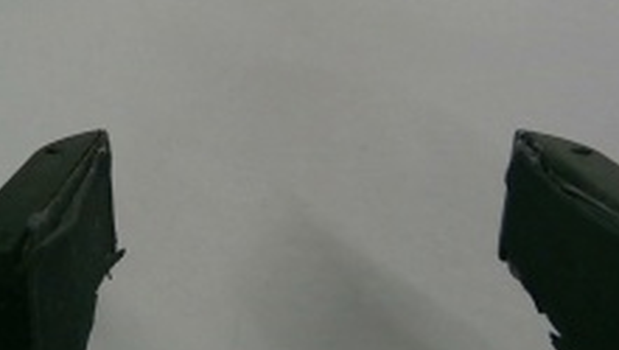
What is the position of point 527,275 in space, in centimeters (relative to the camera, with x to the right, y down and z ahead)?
(3.3, 1.5, 9.7)

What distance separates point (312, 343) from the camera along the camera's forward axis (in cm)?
13.5

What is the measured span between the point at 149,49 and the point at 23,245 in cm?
10.8

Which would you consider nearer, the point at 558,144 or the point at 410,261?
the point at 558,144

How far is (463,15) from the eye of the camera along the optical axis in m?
0.178

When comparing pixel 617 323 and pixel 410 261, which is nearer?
pixel 617 323

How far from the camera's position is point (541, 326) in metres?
0.142

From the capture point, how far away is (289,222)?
0.481ft

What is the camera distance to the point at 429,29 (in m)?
0.175

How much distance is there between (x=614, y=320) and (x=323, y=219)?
78mm

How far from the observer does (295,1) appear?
0.577ft

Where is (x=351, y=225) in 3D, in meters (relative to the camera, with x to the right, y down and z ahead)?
(0.010, 0.012, 0.148)

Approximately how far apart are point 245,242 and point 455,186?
5.4 cm

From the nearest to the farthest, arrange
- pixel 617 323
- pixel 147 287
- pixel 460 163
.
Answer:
1. pixel 617 323
2. pixel 147 287
3. pixel 460 163

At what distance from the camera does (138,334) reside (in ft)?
0.434

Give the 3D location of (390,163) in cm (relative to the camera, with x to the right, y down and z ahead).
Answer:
(2.0, -0.3, 15.6)

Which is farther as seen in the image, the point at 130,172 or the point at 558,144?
the point at 130,172

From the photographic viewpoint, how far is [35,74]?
159 mm

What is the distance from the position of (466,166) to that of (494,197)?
10 millimetres

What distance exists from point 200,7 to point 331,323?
0.096m

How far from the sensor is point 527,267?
0.096 meters

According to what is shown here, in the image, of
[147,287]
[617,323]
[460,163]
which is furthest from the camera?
[460,163]

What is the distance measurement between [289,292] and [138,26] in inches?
3.41
